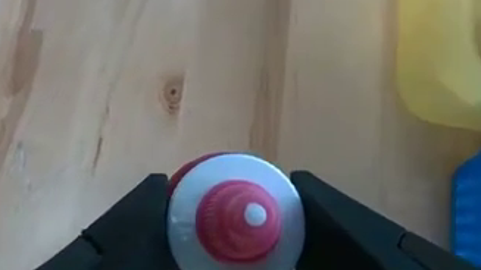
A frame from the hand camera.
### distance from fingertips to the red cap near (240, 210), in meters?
0.021 m

